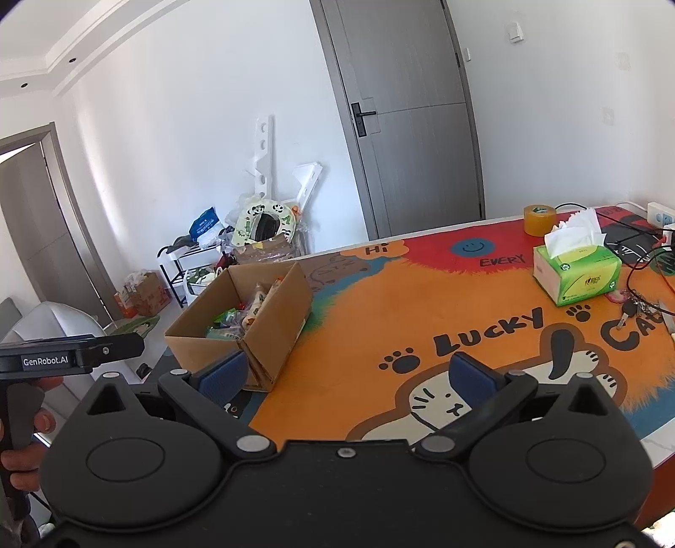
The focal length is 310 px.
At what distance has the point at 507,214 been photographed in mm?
1630

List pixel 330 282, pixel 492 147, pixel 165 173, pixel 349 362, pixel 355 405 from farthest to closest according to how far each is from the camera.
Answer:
pixel 165 173 → pixel 492 147 → pixel 330 282 → pixel 349 362 → pixel 355 405

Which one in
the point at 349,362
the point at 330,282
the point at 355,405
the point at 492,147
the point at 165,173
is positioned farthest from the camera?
the point at 165,173

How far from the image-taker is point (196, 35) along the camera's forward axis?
4.902 feet

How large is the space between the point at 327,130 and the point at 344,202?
501 millimetres

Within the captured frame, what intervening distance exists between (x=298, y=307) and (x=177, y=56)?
2.227m

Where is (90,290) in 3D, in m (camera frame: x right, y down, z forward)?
(-2.325, 0.113, 2.169)

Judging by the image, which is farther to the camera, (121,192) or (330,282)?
(121,192)

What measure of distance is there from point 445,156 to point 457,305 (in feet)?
5.648

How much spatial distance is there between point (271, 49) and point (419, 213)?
1.498m

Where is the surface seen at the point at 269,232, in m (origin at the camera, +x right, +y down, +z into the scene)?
(-0.476, -0.284, 1.909)

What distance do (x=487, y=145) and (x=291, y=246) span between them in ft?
4.488

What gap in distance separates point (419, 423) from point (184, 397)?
28.9cm

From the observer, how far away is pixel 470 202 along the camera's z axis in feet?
6.643

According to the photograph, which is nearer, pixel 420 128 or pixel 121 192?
pixel 420 128

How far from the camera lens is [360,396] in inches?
14.10

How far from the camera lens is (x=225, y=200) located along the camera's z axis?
2.080 meters

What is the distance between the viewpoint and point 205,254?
2083 mm

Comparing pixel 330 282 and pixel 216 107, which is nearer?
pixel 330 282

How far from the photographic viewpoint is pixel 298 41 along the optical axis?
1560 millimetres

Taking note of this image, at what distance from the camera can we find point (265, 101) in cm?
175.5

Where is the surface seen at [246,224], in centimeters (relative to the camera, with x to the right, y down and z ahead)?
(-59.8, -31.9, 180.3)

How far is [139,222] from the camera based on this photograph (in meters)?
2.183
